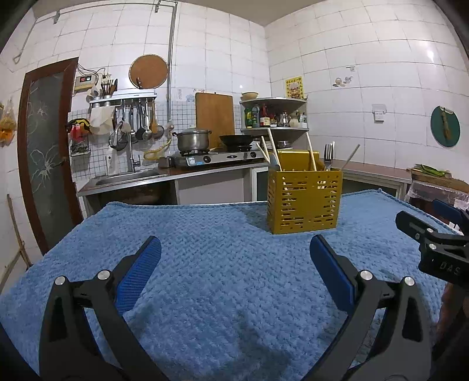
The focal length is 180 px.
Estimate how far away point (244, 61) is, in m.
1.821
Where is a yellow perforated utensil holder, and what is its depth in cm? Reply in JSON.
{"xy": [304, 201], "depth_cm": 34.0}
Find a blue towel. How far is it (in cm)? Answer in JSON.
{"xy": [205, 249], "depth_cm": 31.0}
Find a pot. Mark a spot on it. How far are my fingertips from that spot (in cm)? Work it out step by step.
Where the fingertips would meet: at (233, 234), depth ≈ 13.1 cm
Pot: at (193, 140), depth ≈ 126.9 cm
Forward = object depth − fingertip depth = 126.9 − 13.1 = 113.8 cm
Right of the fingertips ≈ -29.7 cm
Down from the fingertips ≈ -37.5 cm
Distance = √(forward² + right² + down²) = √(113.8² + (-29.7)² + (-37.5)²) = 123.4 cm
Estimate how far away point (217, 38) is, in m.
1.550
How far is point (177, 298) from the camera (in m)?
0.194
